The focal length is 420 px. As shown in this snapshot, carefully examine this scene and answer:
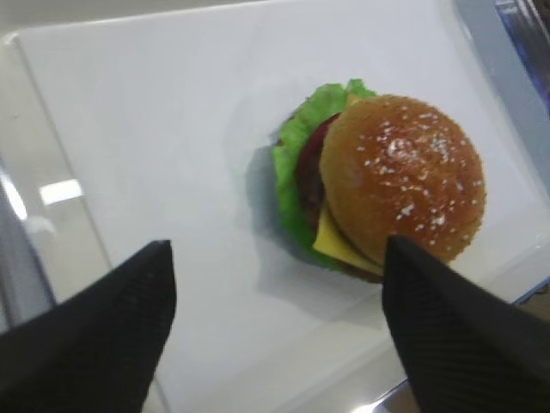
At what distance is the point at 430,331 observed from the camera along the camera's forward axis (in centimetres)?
9.2

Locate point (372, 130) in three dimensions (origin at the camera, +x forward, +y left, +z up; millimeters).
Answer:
(202, -46, 27)

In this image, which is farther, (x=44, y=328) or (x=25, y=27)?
(x=25, y=27)

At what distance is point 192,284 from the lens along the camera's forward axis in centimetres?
22.0

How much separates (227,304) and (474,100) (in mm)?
259

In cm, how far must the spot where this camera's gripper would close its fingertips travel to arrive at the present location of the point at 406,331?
3.6

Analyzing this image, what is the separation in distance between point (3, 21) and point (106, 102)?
60 mm

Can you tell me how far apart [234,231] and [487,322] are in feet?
0.56

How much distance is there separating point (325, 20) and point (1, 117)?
0.21m

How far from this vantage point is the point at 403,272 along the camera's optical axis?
0.11 m

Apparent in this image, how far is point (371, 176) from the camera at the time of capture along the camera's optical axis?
19.4cm

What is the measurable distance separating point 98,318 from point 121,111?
0.17m

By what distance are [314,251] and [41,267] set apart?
5.22 inches

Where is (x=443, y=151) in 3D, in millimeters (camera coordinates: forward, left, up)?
(205, -81, 18)

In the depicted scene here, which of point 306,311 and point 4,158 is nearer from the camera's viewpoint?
point 4,158

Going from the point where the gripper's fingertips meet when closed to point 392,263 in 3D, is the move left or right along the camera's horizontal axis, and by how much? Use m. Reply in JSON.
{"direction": "right", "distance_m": 0.030}

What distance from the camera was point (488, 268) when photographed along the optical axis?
30.5 cm

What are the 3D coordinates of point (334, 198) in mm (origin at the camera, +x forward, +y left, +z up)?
(205, -29, -5)

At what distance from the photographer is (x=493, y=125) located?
1.136ft

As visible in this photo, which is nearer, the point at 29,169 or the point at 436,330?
the point at 436,330

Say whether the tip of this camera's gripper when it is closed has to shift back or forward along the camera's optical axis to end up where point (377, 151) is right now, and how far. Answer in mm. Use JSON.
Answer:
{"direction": "forward", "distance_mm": 76}

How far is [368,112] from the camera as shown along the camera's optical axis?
20.9 cm

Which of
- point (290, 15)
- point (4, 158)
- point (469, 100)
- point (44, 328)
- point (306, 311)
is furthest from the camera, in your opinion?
point (469, 100)

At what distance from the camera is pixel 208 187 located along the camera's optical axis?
23.6 cm

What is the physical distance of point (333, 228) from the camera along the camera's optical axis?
210 mm

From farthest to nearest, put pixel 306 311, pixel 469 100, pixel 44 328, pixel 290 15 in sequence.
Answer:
pixel 469 100
pixel 290 15
pixel 306 311
pixel 44 328

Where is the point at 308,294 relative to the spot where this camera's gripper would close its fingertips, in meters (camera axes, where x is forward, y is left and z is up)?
(0.123, -0.018, -0.034)
